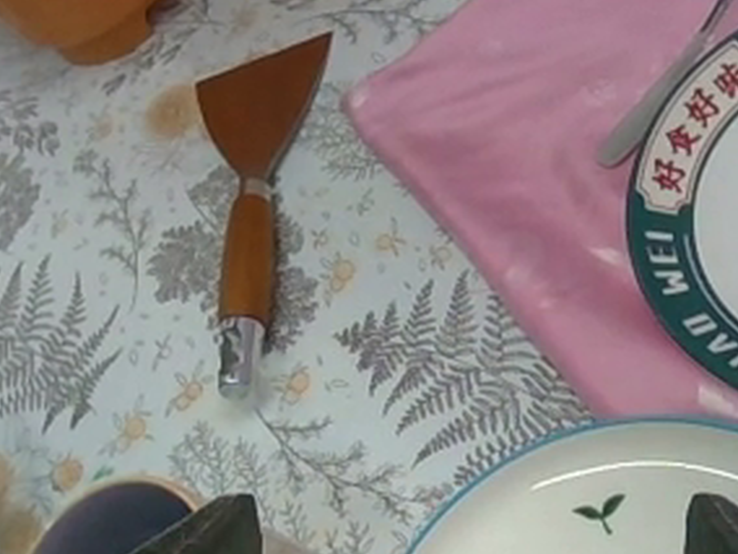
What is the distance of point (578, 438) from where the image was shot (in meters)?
0.36

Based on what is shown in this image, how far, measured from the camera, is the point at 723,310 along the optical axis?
1.294 feet

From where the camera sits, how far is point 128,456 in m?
0.52

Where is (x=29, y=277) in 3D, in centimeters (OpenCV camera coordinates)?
(-19.4, 0.2, 61.4)

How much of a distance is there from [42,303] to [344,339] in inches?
7.98

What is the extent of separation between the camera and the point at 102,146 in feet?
2.09

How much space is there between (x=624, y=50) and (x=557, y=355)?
6.33 inches

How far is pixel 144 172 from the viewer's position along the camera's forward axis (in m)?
0.61

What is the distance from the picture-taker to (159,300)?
1.827 feet

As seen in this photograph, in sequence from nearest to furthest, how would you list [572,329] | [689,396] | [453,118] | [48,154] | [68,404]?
[689,396], [572,329], [453,118], [68,404], [48,154]

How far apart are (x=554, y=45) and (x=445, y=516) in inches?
9.80

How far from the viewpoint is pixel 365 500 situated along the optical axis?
17.42 inches

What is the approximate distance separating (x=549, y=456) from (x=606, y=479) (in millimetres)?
22

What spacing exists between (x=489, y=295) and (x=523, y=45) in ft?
0.43

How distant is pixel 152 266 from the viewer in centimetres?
57.1

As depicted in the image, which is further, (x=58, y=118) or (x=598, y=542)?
(x=58, y=118)

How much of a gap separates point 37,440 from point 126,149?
0.18 m

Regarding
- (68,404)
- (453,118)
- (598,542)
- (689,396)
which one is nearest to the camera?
(598,542)

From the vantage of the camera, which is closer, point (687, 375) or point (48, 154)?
point (687, 375)

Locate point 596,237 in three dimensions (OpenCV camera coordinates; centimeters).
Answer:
(9.9, -1.7, 44.2)

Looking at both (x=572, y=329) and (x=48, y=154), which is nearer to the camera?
(x=572, y=329)

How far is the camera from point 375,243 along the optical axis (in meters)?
0.51

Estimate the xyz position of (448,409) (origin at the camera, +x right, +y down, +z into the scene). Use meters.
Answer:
(0.035, 0.059, 0.446)
